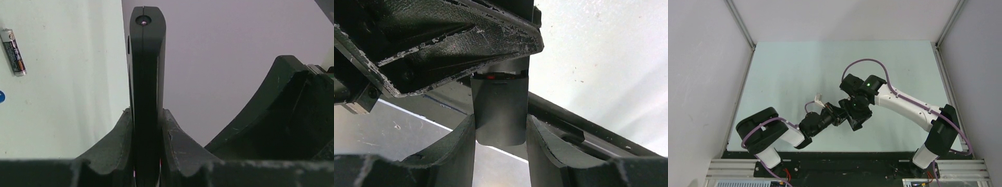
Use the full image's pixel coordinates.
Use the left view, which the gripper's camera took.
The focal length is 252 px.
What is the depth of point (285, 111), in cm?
15.3
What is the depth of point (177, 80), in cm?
72.2
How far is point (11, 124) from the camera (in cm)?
22.1
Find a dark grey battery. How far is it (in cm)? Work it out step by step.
Pixel: (12, 51)
Endpoints: (4, 28), (21, 75)
Size in the image = sqrt((21 - 4)^2 + (75 - 28)^2) = 50 px
True size: about 4.3 cm
Depth = focal length * true size / size in the image = 252 * 4.3 / 50 = 21.7 cm
